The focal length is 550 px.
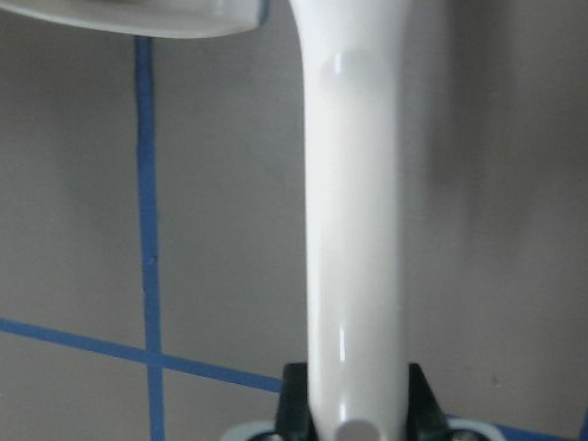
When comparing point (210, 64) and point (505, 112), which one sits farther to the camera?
point (210, 64)

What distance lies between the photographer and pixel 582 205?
0.777ft

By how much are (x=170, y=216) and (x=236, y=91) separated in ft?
0.262

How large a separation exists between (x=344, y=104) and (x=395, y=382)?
2.58 inches

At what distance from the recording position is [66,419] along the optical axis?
1.215 feet

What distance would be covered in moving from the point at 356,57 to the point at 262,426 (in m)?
0.087

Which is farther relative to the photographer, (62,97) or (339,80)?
(62,97)

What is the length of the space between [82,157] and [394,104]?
0.214m

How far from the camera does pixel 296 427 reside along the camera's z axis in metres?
0.126

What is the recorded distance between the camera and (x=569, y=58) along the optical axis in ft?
0.700

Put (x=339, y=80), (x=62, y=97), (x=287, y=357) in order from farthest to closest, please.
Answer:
(x=287, y=357)
(x=62, y=97)
(x=339, y=80)

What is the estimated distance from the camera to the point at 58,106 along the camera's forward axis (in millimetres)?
283

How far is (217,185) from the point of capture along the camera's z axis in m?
0.279

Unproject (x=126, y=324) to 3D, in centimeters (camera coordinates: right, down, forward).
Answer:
(-9.9, 6.1, 33.2)

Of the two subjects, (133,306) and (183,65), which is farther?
(133,306)

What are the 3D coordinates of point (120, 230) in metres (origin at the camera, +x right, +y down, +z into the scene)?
(-0.095, 0.005, 0.306)

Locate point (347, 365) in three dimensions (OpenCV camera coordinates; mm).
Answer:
(13, 34, 128)

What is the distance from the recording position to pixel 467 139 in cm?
23.7

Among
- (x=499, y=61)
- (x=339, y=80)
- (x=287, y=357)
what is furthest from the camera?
(x=287, y=357)

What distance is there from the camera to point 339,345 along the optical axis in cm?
12.8

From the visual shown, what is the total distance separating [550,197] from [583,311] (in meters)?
0.061

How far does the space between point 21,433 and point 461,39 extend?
375 mm

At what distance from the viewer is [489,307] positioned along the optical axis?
269 mm
